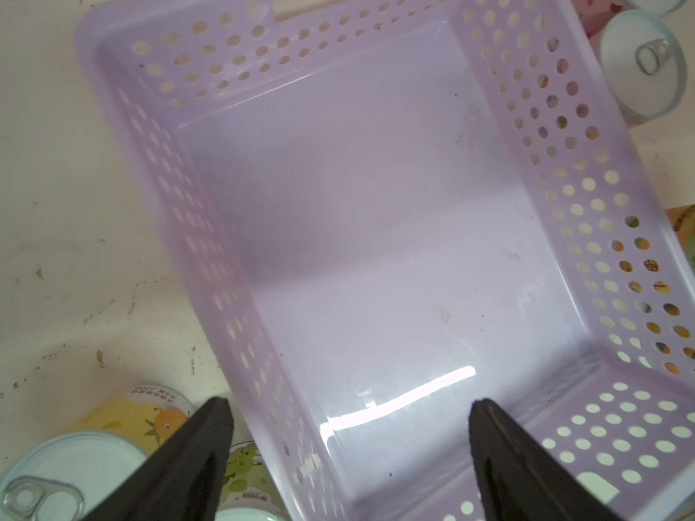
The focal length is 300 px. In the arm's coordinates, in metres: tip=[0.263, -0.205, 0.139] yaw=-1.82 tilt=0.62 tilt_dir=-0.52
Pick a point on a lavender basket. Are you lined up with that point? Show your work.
Lavender basket: pixel (219, 51)
Where the gripper would land if it went straight down: (316, 341)
Gap right in the image ≈ -0.061 m
Gap up in the image ≈ 0.162 m
Image right, in the arm's axes = (cos(yaw), sin(yaw)) = (cos(-1.82), sin(-1.82)) = (-0.247, -0.969)
Image up, in the arm's axes = (-sin(yaw), cos(yaw)) = (0.969, -0.247)
Move = gap right · image right + gap up · image up = -0.061 · (-0.247, -0.969) + 0.162 · (0.969, -0.247) = (0.172, 0.019) m
Target = tip + move = (0.263, -0.205) + (0.172, 0.019) = (0.435, -0.186) m
Length of the move = √(0.172² + 0.019²) = 0.173 m
Lined up (within 0.02 m)? 0.173 ≥ 0.02, so no
